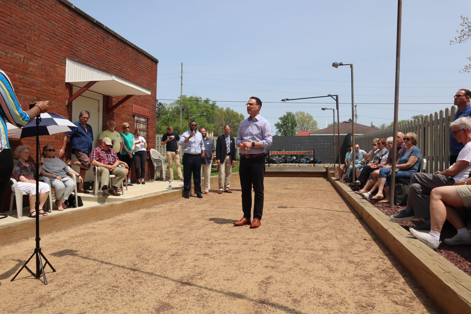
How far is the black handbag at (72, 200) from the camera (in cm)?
633.6
